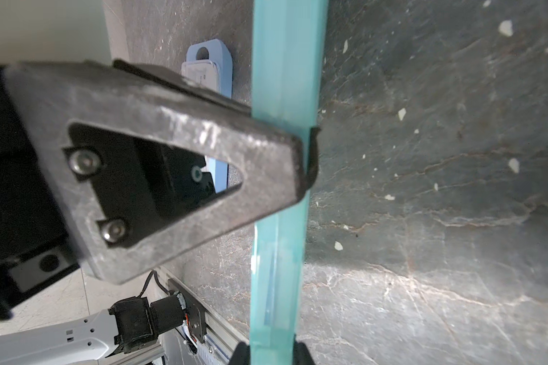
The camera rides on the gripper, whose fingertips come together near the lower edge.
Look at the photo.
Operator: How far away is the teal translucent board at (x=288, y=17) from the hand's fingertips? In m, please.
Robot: From the end effector fingertips to the teal translucent board at (x=288, y=17) it is 0.102 m.
